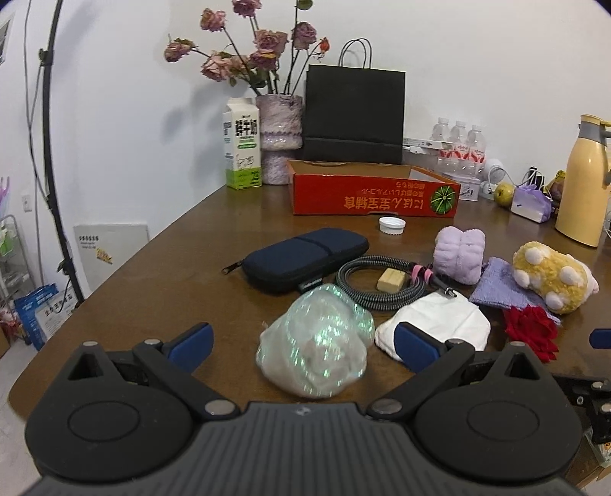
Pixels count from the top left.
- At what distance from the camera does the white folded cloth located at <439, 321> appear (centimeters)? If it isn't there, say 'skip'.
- 20.8 cm.
